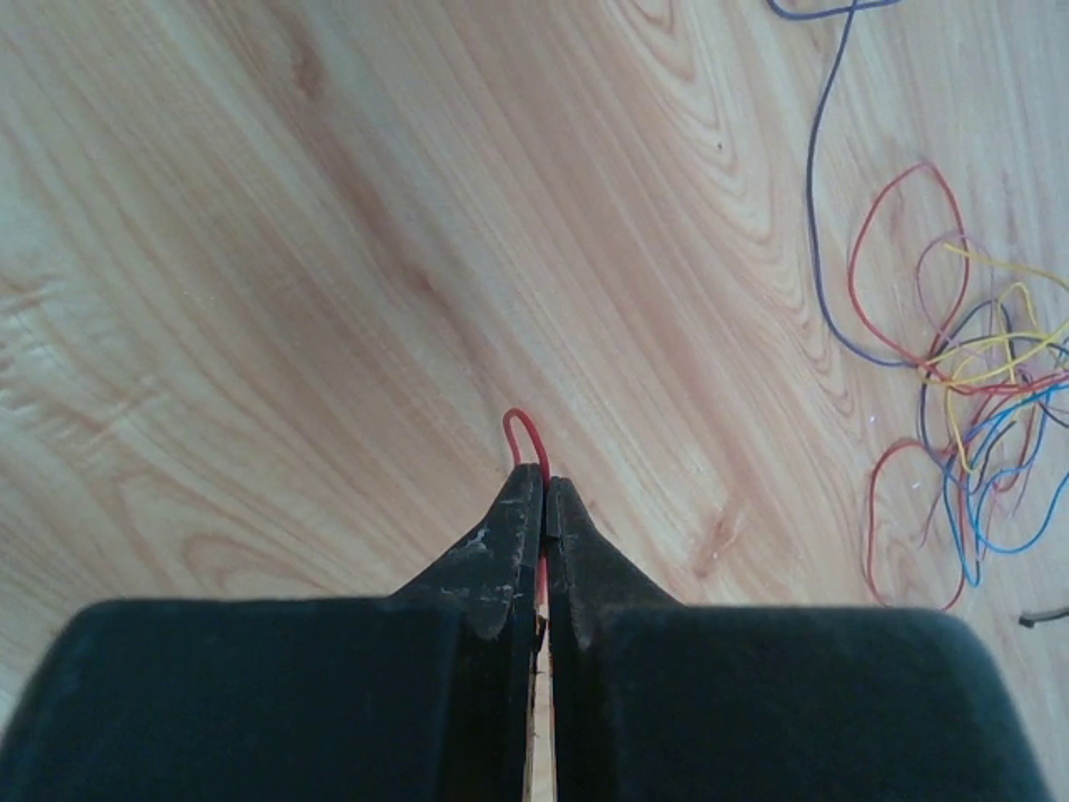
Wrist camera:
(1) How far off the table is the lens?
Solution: 16.6 centimetres
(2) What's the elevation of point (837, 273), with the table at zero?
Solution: 0.0 centimetres
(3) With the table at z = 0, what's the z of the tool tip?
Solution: 4.6 centimetres
